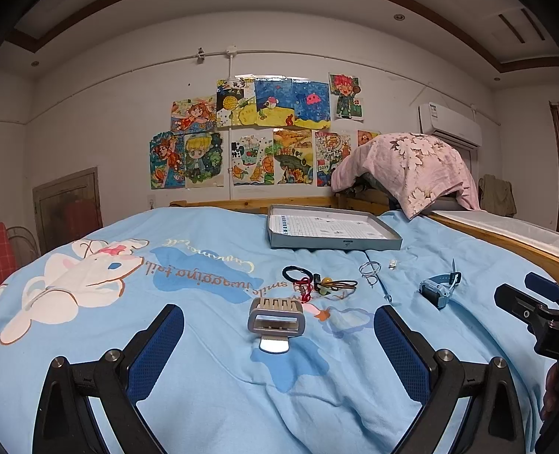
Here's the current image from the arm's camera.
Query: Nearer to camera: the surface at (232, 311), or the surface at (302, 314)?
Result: The surface at (302, 314)
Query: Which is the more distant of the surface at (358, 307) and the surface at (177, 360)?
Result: The surface at (358, 307)
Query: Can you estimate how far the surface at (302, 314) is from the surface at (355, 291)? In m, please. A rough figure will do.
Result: 0.14 m
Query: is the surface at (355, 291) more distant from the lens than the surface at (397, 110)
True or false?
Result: False
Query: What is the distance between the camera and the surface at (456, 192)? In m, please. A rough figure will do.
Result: 0.79 m
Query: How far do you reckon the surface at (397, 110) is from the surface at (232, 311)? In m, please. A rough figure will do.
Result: 1.85 m
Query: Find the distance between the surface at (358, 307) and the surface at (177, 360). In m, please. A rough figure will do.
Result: 0.23 m
